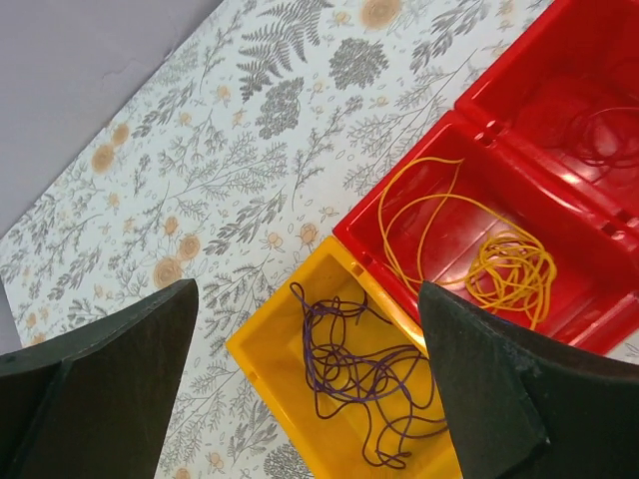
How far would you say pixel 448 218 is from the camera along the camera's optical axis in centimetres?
32.7

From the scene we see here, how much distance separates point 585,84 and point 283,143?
26.8cm

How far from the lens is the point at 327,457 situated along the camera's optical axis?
0.882 feet

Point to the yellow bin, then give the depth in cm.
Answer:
(262,344), 31.4 cm

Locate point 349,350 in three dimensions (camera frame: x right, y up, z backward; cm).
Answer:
(3.3, -9.3, -34.0)

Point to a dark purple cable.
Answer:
(359,369)

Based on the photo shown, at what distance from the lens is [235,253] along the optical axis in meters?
0.408

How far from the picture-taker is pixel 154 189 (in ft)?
1.540

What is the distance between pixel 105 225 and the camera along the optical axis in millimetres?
491

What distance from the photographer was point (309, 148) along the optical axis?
0.397 meters

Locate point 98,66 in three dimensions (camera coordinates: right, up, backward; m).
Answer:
(-0.255, 0.211, -0.462)

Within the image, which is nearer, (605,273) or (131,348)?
(131,348)

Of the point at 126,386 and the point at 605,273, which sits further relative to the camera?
the point at 605,273

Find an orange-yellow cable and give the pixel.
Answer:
[504, 269]

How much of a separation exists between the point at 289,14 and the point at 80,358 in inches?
18.06

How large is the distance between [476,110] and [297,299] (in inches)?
7.28

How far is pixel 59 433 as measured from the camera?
0.069 metres

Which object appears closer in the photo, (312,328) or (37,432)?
(37,432)

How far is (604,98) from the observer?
30.0cm

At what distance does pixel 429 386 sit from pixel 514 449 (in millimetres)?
247
